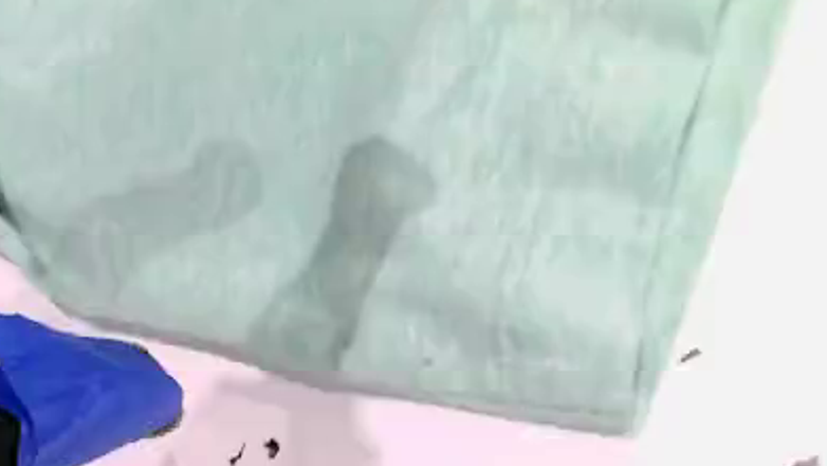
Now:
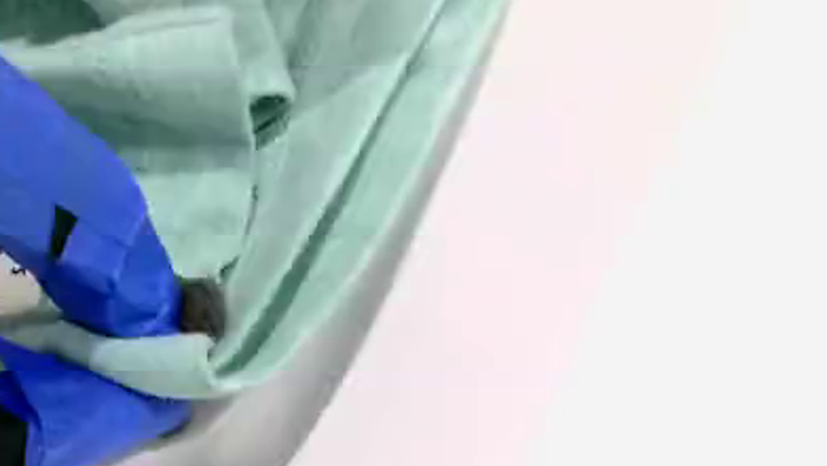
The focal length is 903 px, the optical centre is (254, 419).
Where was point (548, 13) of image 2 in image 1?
out of view
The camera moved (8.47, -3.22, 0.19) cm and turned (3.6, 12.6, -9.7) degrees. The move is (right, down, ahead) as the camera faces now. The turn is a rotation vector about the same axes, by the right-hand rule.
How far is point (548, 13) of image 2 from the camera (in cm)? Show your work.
Same point in image 1: out of view, so can't triangulate
Depth by eye ≈ 12.1 cm
